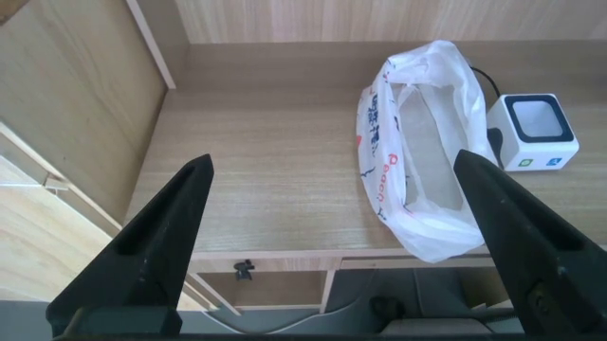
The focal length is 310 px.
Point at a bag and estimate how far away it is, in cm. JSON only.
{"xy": [374, 142], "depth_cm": 45.1}
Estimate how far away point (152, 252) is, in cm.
8.1
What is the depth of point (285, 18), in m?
0.64
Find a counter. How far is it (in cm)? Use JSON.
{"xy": [266, 162], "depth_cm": 51.2}
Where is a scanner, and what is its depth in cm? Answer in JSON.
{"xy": [531, 128], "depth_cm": 48.1}
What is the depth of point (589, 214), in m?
0.47
